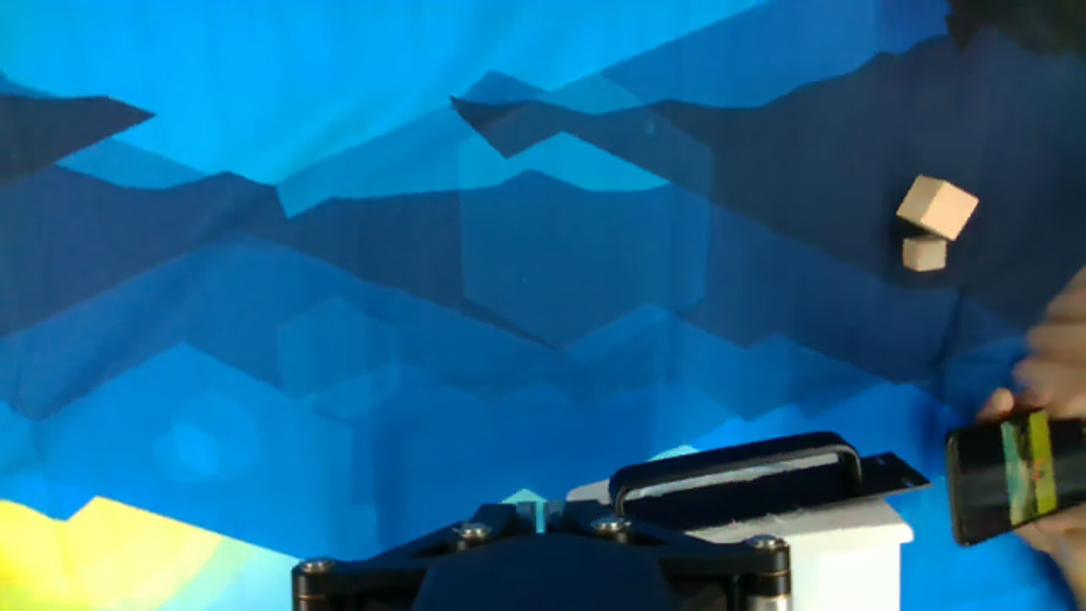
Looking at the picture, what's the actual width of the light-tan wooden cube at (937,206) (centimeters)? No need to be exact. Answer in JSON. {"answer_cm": 4}
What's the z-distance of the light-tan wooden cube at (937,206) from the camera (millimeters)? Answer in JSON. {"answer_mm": 506}
